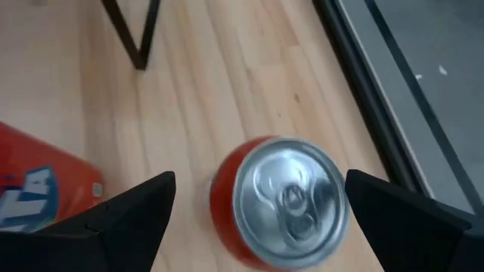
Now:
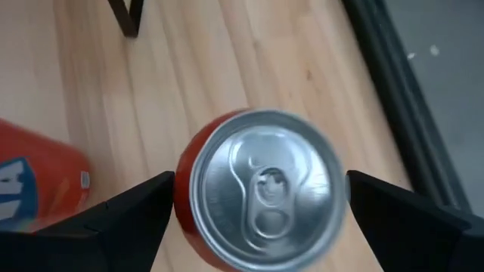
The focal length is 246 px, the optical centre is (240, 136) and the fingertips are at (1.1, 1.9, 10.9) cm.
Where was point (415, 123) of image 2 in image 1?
[395, 132]
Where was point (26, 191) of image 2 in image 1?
[51, 193]
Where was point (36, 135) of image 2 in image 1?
[59, 150]
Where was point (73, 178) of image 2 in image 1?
[87, 187]
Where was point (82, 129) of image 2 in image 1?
[96, 147]
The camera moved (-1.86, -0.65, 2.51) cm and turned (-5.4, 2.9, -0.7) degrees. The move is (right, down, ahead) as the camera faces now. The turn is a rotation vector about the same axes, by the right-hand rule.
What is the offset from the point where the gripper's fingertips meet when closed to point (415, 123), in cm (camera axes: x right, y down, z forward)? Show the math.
Match in image 1: (395, 132)
Lens distortion: small
Without the rotation = (395, 132) rotated by (5.4, -2.9, 0.7) degrees = (379, 111)
Parallax in x = 379 - 415 = -36 px
Pixels from centre = 379 - 240 = 139 px
Depth = (focal length · move right - pixels from centre · move ahead) / parallax = (246 · (-1.86) - 139 · 2.51) / (-36) = (-457.56 - 348.89) / (-36) = -806.45 / (-36) = 22.4 cm
Right of the camera ≈ 16.2 cm
Down from the camera ≈ -1.2 cm
From the fingertips = (right, down, depth) - fingertips = (16.2, -1.2, 22.4) - (1.1, 1.9, 10.9) = (15.1, -3.1, 11.5) cm
Between the fingers? no
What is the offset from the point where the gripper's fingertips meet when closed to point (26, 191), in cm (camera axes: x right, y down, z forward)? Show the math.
Match in image 1: (51, 193)
Lens distortion: small
Without the rotation = (51, 193) rotated by (5.4, -2.9, 0.7) degrees = (33, 168)
Parallax in y = 168 - 191 = -23 px
Pixels from centre = 168 - 136 = 32 px
Depth = (focal length · move down - pixels from centre · move ahead) / parallax = (246 · (-0.65) - 32 · 2.51) / (-23) = (-159.9 - 80.32) / (-23) = -240.22 / (-23) = 10.4 cm
Right of the camera ≈ -9.2 cm
Down from the camera ≈ 2.4 cm
From the fingertips = (right, down, depth) - fingertips = (-9.2, 2.4, 10.4) - (1.1, 1.9, 10.9) = (-10.3, 0.5, -0.5) cm
Between the fingers? no
